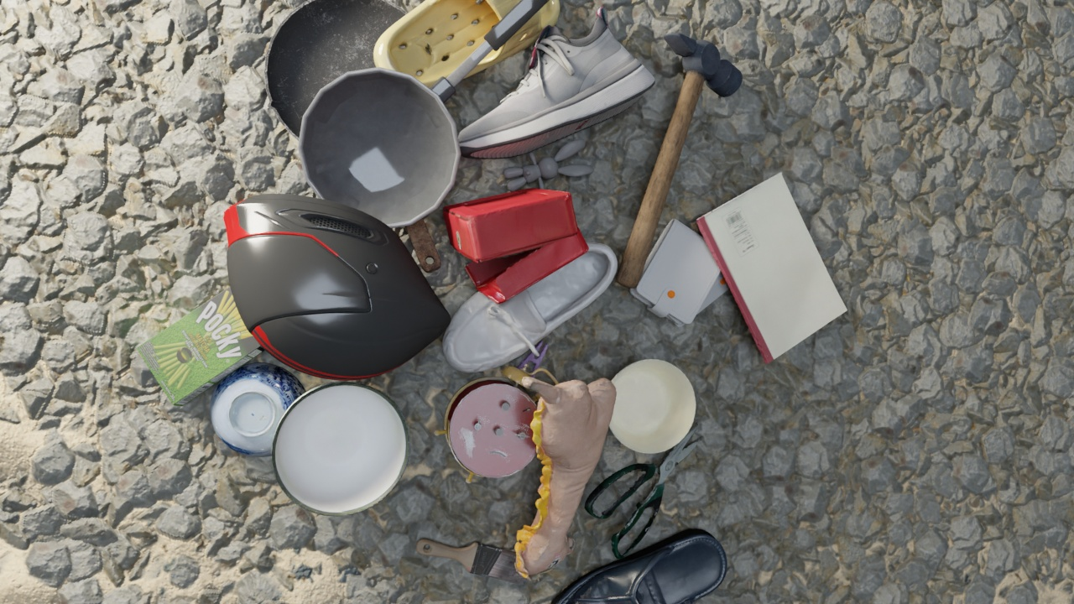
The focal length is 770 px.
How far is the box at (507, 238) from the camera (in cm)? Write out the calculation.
Opposite edges: (452, 246), (573, 203)
Actual size across the line of sight ≈ 14.8 cm
Size in the image = √((573 - 452)² + (246 - 203)²) = 128 px
Distance from the camera = focal length · actual size / size in the image = 770 · 14.8 / 128 = 89.0 cm
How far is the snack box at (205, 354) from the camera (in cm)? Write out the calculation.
Opposite edges: (155, 379), (243, 320)
Actual size across the line of sight ≈ 12.3 cm
Size in the image = √((243 - 155)² + (379 - 320)²) = 106 px
Distance from the camera = focal length · actual size / size in the image = 770 · 12.3 / 106 = 89.3 cm
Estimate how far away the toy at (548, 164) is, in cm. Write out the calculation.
Opposite edges: (507, 189), (591, 166)
Actual size across the line of sight ≈ 10.9 cm
Size in the image = √((591 - 507)² + (189 - 166)²) = 87 px
Distance from the camera = focal length · actual size / size in the image = 770 · 10.9 / 87 = 96.5 cm
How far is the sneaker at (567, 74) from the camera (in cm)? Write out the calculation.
Opposite edges: (460, 151), (650, 71)
Actual size across the line of sight ≈ 25.1 cm
Size in the image = √((650 - 460)² + (151 - 71)²) = 206 px
Distance from the camera = focal length · actual size / size in the image = 770 · 25.1 / 206 = 93.8 cm
